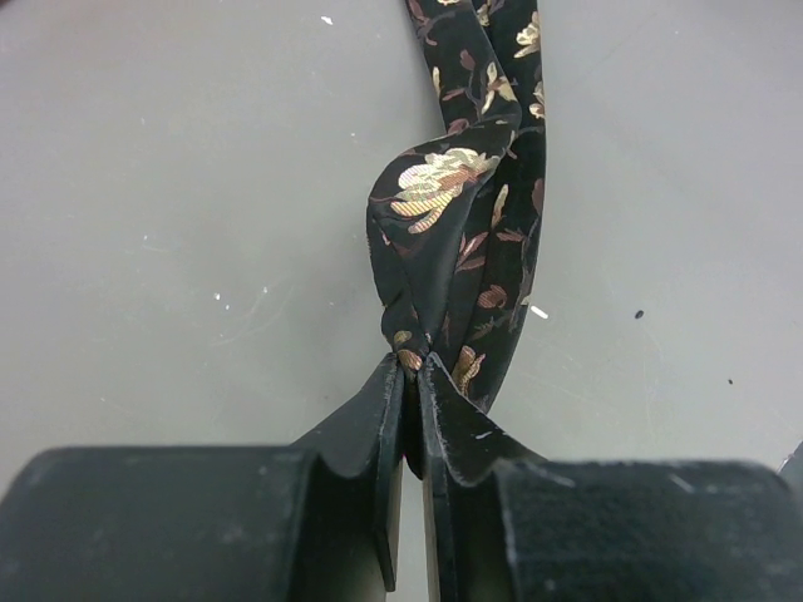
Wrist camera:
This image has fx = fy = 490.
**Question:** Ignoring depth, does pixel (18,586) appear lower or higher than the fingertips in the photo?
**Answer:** lower

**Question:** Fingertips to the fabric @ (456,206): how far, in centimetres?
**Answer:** 4.9 centimeters

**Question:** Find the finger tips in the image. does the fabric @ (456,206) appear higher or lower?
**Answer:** higher

